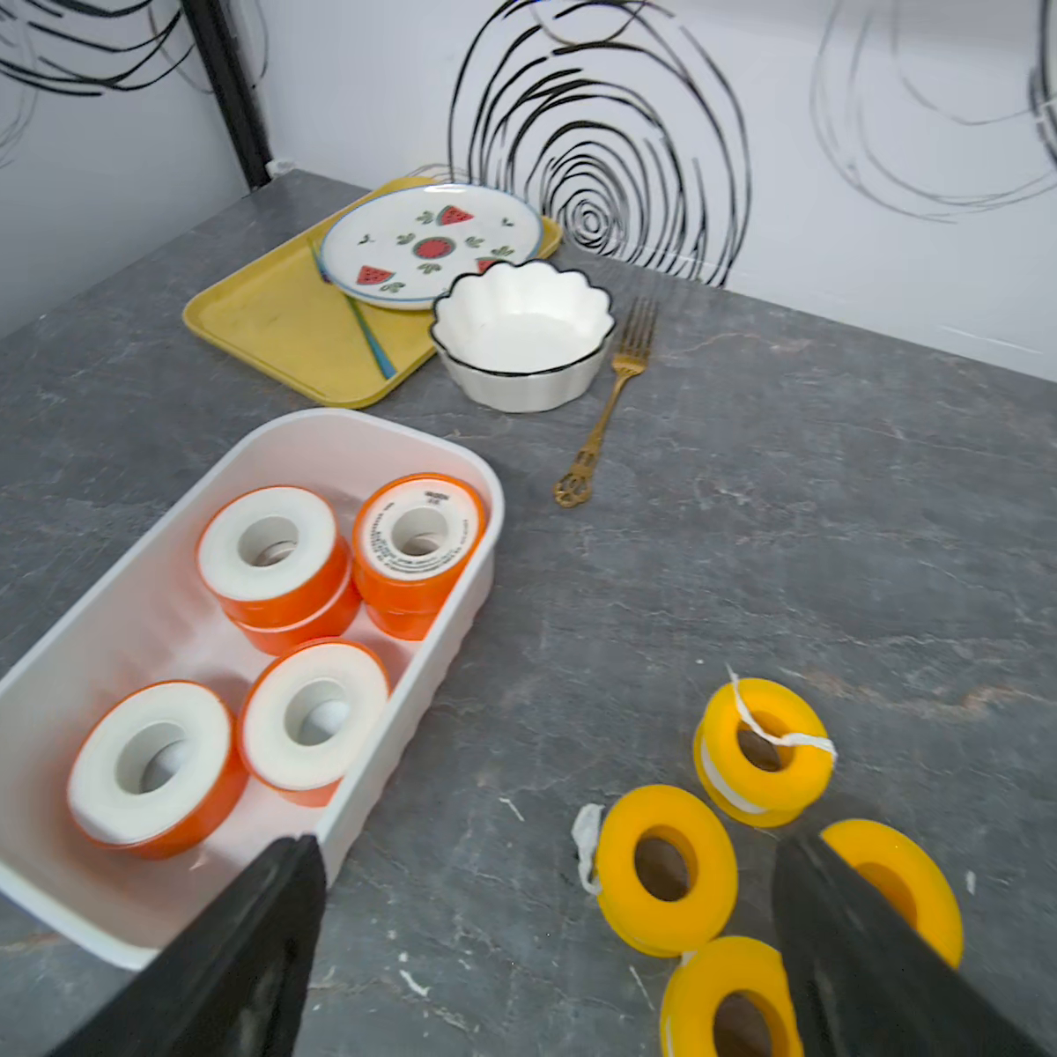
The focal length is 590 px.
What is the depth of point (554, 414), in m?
0.446
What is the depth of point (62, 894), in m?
0.215
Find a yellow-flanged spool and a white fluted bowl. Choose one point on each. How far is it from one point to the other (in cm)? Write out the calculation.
Yellow-flanged spool: at (661, 812), depth ~ 25.8 cm
White fluted bowl: at (520, 328), depth ~ 49.5 cm
Gap across the image ~ 28.0 cm
Depth gap = 49.5 - 25.8 = 23.7 cm
Straight-line distance = sqrt(gap across the image**2 + depth gap**2) = sqrt(28.0**2 + 23.7**2) = 36.7 cm
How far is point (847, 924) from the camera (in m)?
0.073
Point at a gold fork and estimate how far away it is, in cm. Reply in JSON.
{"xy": [572, 490], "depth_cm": 39.7}
